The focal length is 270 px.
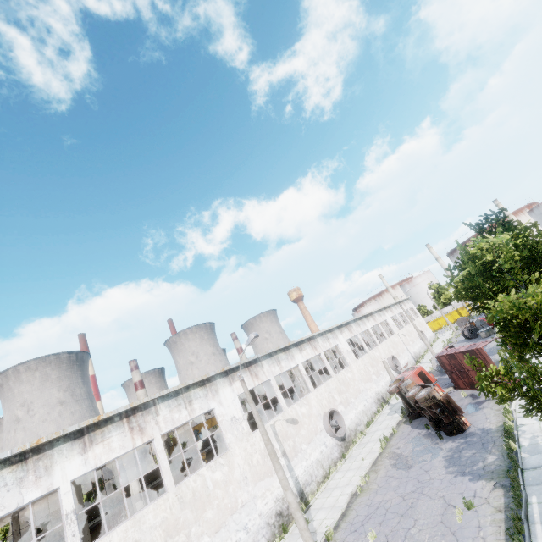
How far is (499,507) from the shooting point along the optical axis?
33.8ft

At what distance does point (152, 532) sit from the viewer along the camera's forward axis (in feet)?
40.9

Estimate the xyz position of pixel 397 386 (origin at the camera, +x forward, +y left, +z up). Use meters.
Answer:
(23.14, -10.81, -9.87)

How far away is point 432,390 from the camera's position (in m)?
17.6

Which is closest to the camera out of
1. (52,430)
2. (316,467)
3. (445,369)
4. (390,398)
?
(316,467)

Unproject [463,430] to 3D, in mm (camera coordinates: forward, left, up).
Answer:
(16672, -11853, -9821)

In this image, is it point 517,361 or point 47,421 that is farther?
point 47,421

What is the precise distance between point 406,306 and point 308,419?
4238 centimetres

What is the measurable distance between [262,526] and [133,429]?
30.8 feet

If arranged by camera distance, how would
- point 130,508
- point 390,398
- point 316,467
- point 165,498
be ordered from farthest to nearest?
point 390,398 > point 130,508 > point 316,467 > point 165,498

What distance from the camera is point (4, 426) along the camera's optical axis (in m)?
75.7

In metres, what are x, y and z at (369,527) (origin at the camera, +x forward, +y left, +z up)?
(12.85, -4.68, -12.15)

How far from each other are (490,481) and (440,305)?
76351mm

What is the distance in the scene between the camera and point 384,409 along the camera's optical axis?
28.7 metres

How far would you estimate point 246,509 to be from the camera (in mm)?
15523

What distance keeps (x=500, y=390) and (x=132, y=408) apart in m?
16.5

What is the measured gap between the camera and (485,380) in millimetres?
8258

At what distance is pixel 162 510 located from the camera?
13.1 metres

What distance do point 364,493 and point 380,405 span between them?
15875mm

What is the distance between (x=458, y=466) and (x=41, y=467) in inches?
768

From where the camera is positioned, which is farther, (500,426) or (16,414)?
(16,414)

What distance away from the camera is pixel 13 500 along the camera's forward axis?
10.5 metres

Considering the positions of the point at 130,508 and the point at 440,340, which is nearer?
the point at 130,508
